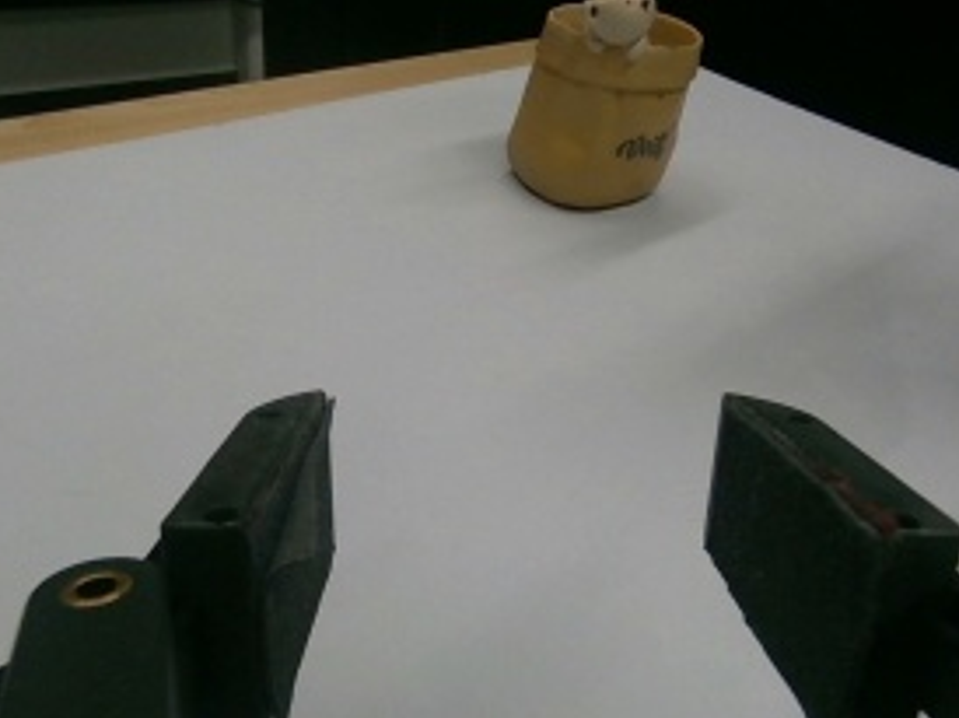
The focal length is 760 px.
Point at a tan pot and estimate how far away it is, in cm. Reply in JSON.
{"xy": [593, 131], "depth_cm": 35.1}
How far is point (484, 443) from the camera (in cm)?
24.6
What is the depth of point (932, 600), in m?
0.068
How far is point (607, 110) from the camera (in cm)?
34.5
